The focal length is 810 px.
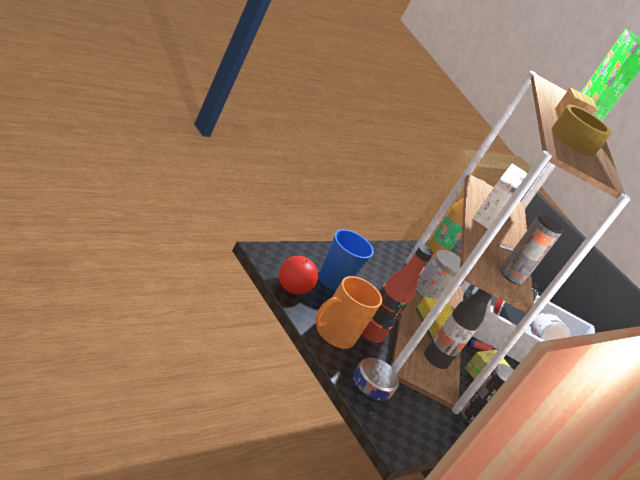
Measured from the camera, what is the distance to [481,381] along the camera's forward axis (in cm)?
156.1

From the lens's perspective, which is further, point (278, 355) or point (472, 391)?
point (278, 355)

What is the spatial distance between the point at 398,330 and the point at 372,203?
216.1 cm

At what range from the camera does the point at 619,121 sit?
4.66m

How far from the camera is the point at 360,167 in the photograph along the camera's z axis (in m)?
4.12

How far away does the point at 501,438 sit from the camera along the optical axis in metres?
1.32

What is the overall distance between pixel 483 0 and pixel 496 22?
10.32 inches

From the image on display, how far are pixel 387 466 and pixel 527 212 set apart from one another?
1.07m

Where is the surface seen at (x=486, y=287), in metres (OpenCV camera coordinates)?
(0.302, 0.086, 1.472)

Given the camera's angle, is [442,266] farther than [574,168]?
Yes

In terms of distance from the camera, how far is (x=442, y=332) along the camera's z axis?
5.449 feet

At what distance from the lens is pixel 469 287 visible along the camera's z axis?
6.706 ft

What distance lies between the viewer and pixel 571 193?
4887mm

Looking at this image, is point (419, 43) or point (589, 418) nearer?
point (589, 418)

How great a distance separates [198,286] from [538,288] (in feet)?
3.79

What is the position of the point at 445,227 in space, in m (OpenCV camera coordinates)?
(0.316, -0.031, 2.043)

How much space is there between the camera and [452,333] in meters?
1.64
